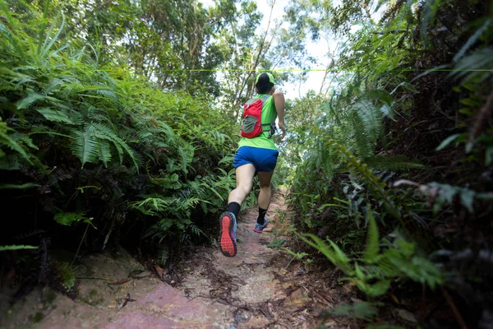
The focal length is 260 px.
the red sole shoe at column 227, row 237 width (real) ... 9 centimetres
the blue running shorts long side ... 37 centimetres
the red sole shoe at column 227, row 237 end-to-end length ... 29 centimetres
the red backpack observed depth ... 233 centimetres
